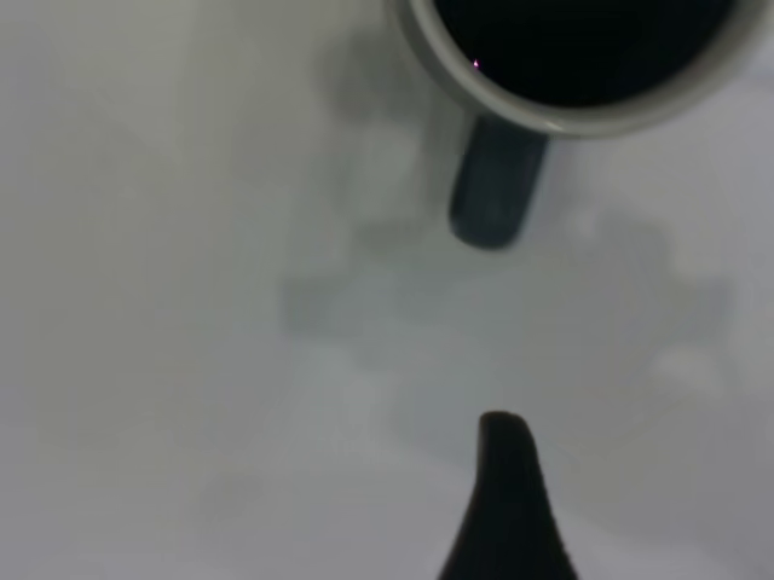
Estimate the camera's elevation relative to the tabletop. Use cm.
26.3 cm
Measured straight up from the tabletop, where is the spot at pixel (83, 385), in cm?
0.0 cm
